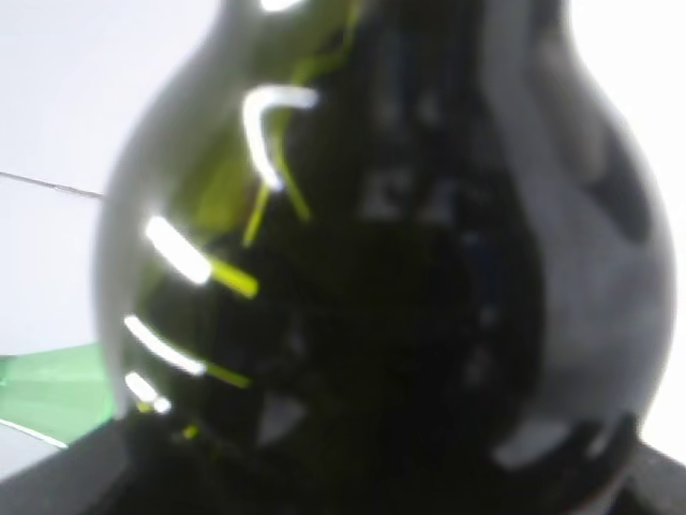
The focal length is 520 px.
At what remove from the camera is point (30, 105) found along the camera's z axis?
0.32m

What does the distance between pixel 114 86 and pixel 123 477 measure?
0.951ft

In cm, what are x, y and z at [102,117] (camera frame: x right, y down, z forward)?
(-14.2, -7.3, 31.0)

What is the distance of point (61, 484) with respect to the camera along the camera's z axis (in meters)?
0.07

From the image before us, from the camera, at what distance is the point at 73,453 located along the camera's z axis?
0.07 metres

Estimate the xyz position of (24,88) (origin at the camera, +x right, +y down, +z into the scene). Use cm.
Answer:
(-19.2, -9.1, 31.6)

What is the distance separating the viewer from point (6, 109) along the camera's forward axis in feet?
1.05

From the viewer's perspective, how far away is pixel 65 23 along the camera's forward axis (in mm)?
309

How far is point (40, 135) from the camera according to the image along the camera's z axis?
1.031ft

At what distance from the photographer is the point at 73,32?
0.31 meters

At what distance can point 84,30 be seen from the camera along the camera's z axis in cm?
30.9

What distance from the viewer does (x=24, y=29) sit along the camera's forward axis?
0.31m

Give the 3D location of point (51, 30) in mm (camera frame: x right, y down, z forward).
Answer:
(-172, -124, 311)
